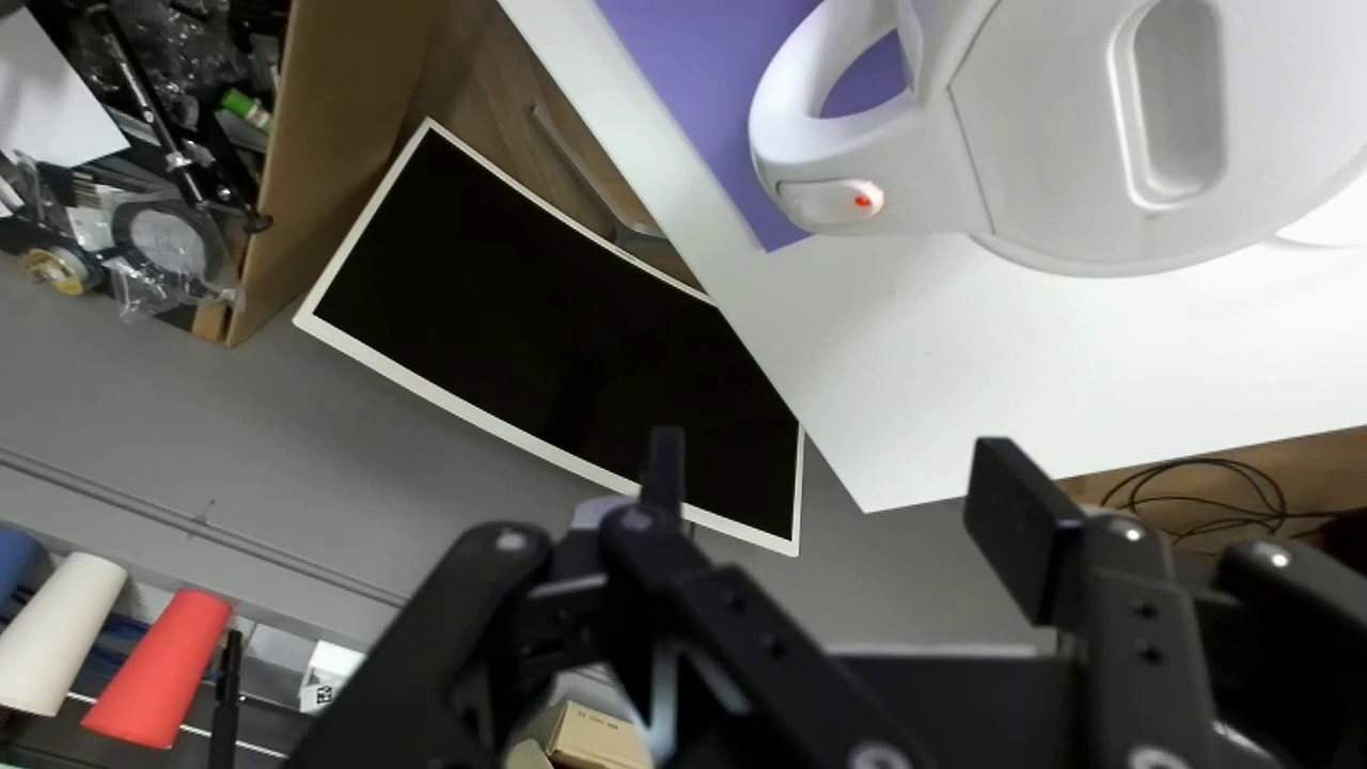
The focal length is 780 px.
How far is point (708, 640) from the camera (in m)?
0.088
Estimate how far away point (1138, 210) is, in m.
0.215
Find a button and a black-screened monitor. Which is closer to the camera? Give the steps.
Button: pixel (822, 200), depth ~ 23.6 cm
Black-screened monitor: pixel (555, 331), depth ~ 111.1 cm
Comparison: 23.6 < 111.1
Closer to the camera: button
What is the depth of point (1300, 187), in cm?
20.4
